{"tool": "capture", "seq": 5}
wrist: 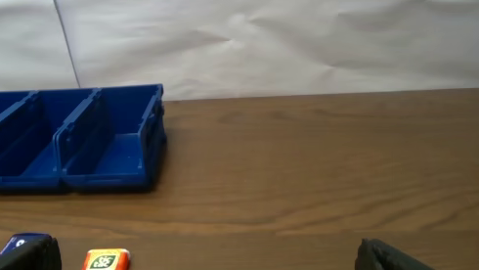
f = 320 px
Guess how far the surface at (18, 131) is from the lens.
40.3cm.
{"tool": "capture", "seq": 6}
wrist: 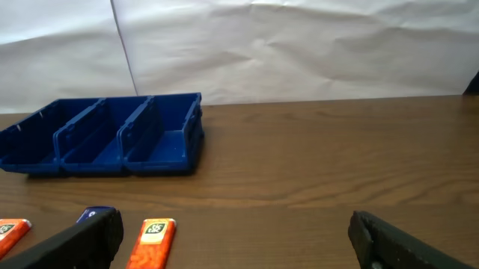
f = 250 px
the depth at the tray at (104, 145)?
46.4cm.
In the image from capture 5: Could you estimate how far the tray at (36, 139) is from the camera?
44.0cm.
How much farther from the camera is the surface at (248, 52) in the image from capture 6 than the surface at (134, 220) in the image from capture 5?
20.4cm.
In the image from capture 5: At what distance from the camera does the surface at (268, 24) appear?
54.2cm.
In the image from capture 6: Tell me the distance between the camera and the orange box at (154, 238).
26.8cm.
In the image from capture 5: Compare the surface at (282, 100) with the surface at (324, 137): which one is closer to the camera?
The surface at (324, 137).
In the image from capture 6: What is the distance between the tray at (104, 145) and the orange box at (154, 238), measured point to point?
27.1cm.
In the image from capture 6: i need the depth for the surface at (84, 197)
35.4cm.
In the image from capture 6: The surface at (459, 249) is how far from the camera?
25.4cm.
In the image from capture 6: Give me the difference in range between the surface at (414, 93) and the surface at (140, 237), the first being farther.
31.6cm.
